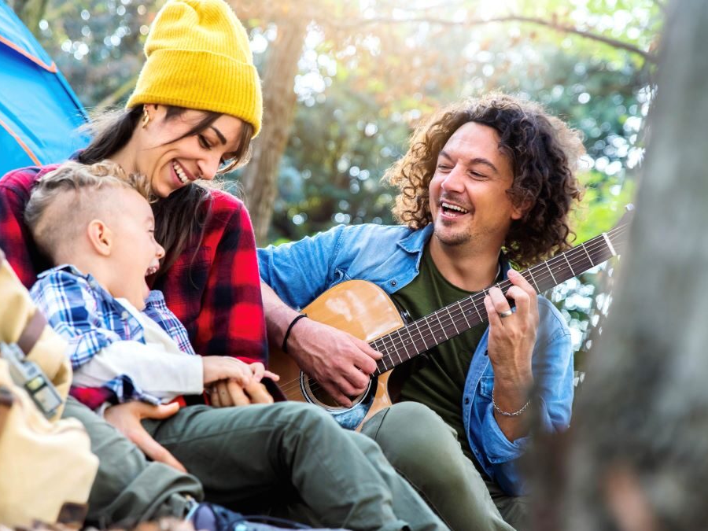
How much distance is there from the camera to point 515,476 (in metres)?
2.70

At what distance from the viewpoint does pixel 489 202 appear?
10.3 ft

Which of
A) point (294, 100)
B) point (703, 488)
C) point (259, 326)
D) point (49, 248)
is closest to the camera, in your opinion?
point (703, 488)

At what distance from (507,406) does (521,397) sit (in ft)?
0.17

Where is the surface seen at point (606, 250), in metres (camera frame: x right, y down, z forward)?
(0.87, -0.05, 3.14)

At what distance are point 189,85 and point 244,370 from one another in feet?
2.72

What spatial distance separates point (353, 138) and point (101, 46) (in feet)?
10.1

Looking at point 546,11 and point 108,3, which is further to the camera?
point 108,3

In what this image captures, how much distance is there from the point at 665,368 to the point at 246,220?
1986mm

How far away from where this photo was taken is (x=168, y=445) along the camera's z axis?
6.40 feet

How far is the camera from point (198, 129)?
246 cm

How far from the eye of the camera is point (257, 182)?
5.14 metres

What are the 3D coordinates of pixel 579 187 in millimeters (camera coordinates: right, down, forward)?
(854, -295, 3469)

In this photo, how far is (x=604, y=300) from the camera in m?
1.27

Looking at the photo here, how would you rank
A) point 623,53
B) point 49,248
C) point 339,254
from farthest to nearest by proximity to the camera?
point 623,53 → point 339,254 → point 49,248

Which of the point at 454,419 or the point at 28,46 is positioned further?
the point at 28,46

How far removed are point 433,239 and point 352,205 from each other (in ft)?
26.5

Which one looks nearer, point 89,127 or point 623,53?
point 89,127

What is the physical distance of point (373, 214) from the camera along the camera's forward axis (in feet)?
37.0

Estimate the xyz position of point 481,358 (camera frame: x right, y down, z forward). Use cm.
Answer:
(41, 30, 294)

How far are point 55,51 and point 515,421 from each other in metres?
8.60

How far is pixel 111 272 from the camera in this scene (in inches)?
83.9

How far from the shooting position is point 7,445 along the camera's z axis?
4.81 feet
